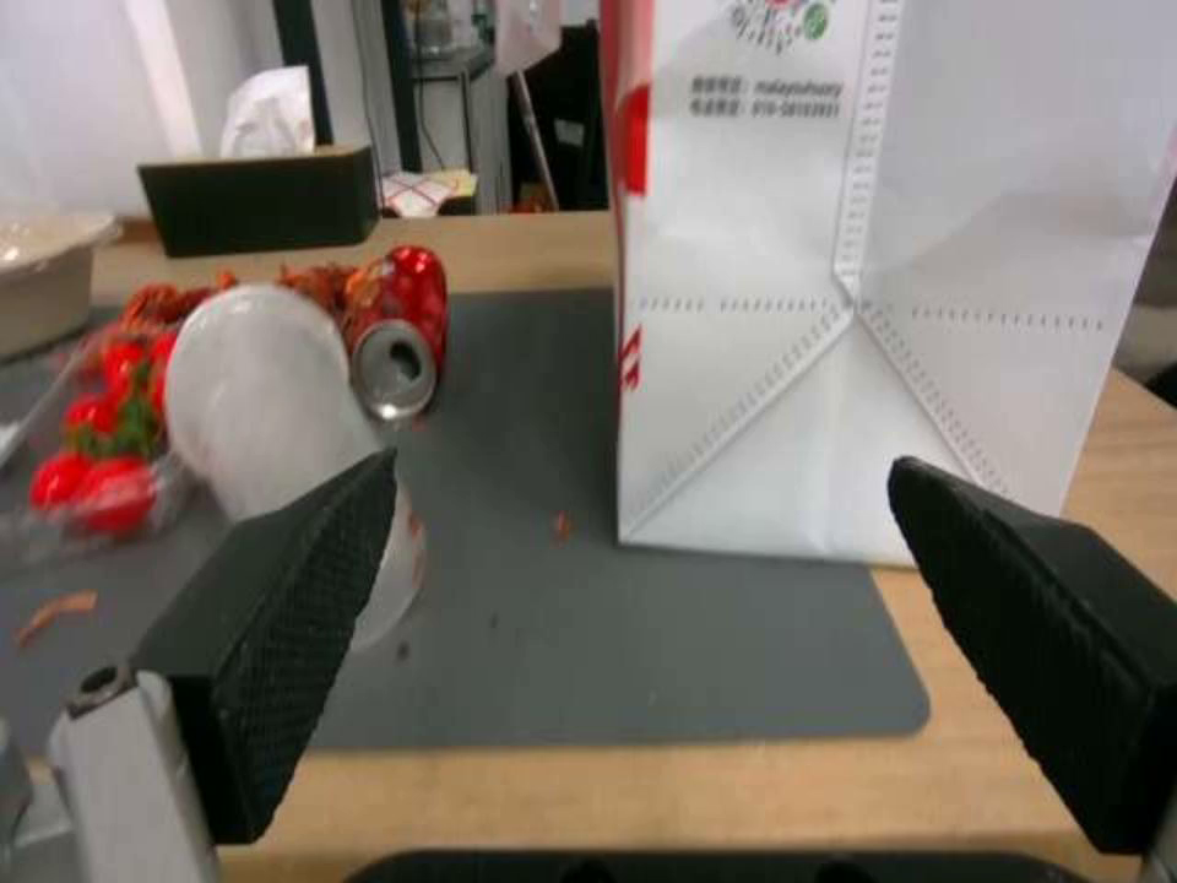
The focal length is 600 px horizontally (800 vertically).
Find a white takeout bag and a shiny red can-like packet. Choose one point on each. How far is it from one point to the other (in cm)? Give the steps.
White takeout bag: at (882, 305), depth ≈ 24.5 cm
Shiny red can-like packet: at (400, 321), depth ≈ 40.7 cm
Difference in the image plane ≈ 25.1 cm
Depth difference = 40.7 − 24.5 = 16.2 cm
Straight-line distance = √(difference in the image plane² + depth difference²) = √(25.1² + 16.2²) = 29.9 cm
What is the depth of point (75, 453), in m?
0.33
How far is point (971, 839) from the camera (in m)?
0.20
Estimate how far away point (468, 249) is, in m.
0.68
